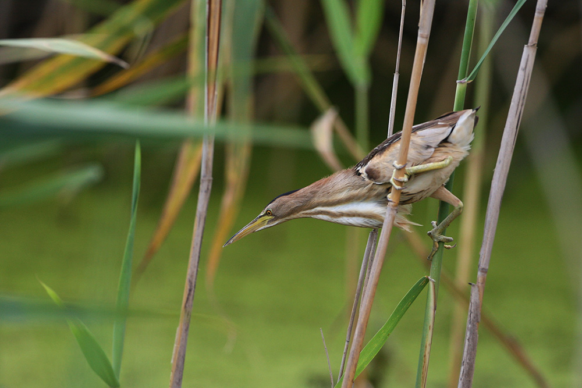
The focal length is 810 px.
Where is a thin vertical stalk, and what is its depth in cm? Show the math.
Pixel: (358, 292)
Endpoints: (337, 380), (373, 229)
Span in pixels = √((373 − 337)² + (380 − 229)²) = 155 px
Physical span ≈ 19.2 cm
Distance = focal length × physical span / span in pixels = 810 × 19.2 / 155 = 100.3 cm
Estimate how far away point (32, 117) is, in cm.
59.9
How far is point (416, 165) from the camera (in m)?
0.946
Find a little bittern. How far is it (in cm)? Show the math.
Pixel: (378, 182)
Endpoints: (224, 245), (468, 148)
Span in pixels = √((468 − 224)² + (245 − 148)²) = 263 px
Physical span ≈ 31.3 cm
Distance = focal length × physical span / span in pixels = 810 × 31.3 / 263 = 96.4 cm
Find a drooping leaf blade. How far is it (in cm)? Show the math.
Pixel: (126, 271)
Endpoints: (115, 374), (138, 141)
Span in pixels = √((138 − 115)² + (374 − 141)²) = 234 px
Physical span ≈ 28.1 cm
Distance = focal length × physical span / span in pixels = 810 × 28.1 / 234 = 97.3 cm
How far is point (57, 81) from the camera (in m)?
1.301
